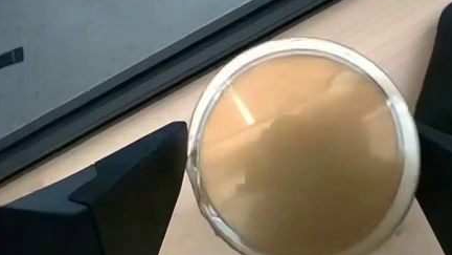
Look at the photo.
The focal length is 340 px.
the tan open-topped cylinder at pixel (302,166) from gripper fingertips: 2.7 cm.
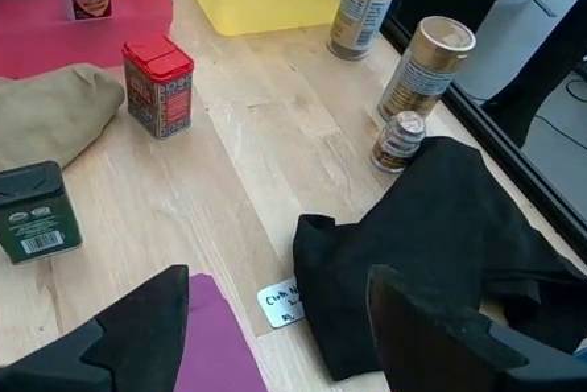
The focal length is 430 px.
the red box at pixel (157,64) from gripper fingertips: 33.2 cm.
